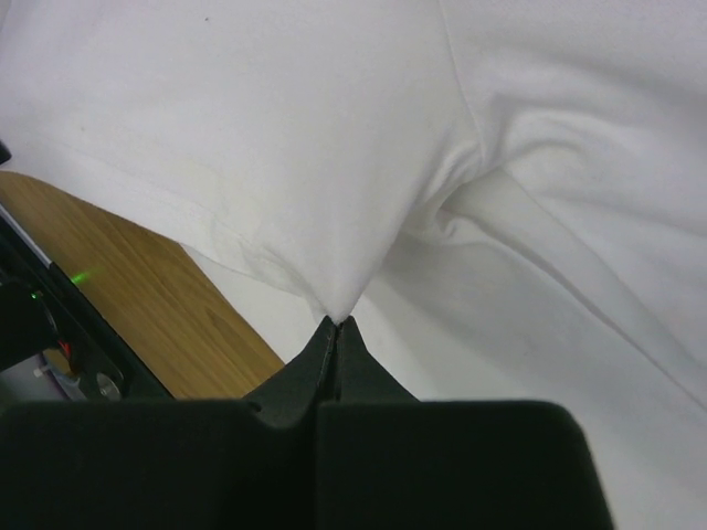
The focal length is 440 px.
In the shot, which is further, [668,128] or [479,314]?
[479,314]

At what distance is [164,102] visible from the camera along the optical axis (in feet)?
0.547

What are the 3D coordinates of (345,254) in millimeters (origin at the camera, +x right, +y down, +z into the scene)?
(-4, -4, 141)

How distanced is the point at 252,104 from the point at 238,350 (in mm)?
150

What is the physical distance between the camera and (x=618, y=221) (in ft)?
0.400

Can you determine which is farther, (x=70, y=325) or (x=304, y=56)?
(x=70, y=325)

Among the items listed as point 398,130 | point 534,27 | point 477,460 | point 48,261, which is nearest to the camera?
point 477,460

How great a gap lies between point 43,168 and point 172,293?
10.0 cm

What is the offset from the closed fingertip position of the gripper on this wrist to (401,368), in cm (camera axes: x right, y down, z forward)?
(2.5, 2.4, 3.8)

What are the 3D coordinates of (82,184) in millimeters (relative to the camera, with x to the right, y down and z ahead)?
(-122, -37, 191)

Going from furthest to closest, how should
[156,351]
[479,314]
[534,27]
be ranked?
[156,351]
[479,314]
[534,27]

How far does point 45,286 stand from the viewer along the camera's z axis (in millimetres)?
346

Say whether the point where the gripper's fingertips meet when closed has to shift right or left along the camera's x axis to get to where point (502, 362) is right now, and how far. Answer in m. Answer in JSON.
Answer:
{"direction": "right", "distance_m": 0.060}

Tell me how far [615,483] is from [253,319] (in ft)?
0.551

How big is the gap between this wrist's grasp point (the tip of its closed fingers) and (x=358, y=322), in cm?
4.2

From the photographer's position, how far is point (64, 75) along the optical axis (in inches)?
6.99

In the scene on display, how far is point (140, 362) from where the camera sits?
33.0 cm

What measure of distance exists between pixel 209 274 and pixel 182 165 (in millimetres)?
71

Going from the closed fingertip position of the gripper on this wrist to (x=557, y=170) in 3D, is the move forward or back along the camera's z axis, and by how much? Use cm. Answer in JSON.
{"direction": "back", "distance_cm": 2.8}

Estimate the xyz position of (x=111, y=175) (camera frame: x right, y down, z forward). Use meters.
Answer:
(-0.106, -0.040, 0.186)

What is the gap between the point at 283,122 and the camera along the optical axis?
15.0cm

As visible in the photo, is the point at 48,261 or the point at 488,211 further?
the point at 48,261

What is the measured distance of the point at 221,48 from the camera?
15.0 centimetres

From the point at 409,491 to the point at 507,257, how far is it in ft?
0.411

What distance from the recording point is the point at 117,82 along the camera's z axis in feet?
0.562

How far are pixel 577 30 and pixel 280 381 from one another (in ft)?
0.342

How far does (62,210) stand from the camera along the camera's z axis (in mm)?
299
